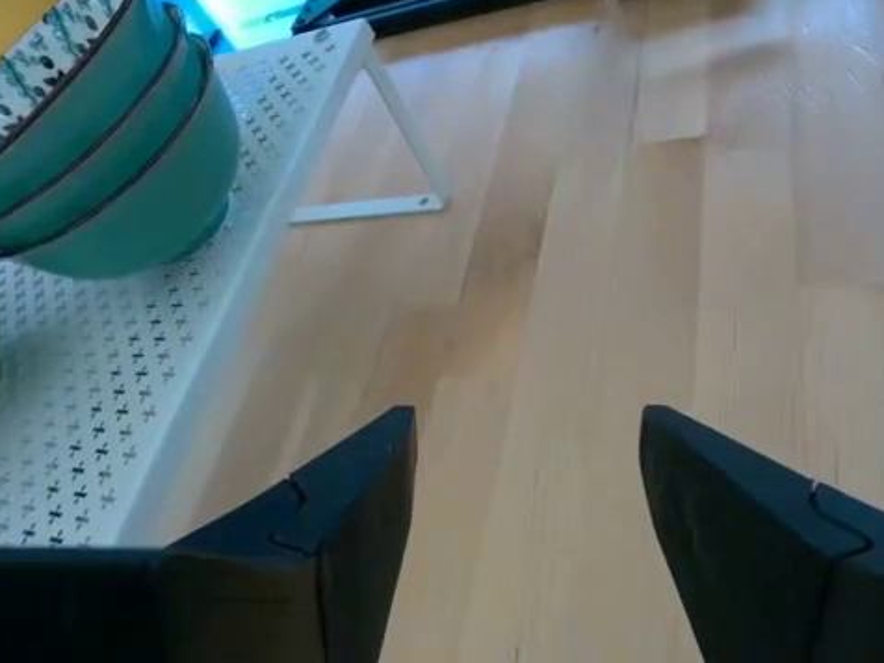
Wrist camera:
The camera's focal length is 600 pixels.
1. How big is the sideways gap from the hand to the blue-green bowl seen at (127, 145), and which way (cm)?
left: 12.2
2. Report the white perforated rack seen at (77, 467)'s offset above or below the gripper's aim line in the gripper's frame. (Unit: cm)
down: 6.4
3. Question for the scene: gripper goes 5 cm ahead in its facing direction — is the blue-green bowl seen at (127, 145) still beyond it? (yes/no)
Yes
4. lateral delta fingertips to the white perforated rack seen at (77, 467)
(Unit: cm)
left: 15.2
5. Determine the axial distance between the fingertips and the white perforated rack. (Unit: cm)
9.1
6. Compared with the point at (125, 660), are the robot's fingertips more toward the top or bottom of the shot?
Top
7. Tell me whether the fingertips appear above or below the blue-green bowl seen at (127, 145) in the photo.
Below
